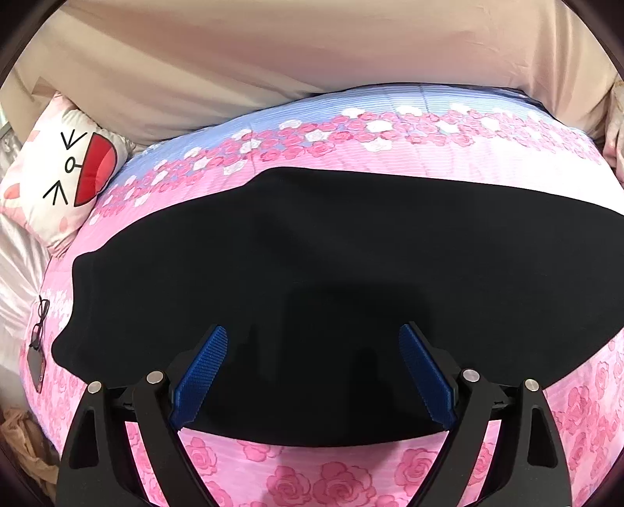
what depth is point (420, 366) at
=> Roughly 8.7 cm from the viewpoint.
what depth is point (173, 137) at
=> Roughly 45.7 cm from the viewpoint.
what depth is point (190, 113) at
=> Roughly 38.8 cm from the viewpoint.
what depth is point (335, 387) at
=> Roughly 13.1 cm from the viewpoint.
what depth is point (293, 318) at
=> Roughly 16.0 cm from the viewpoint.
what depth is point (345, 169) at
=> Roughly 25.5 cm from the viewpoint.
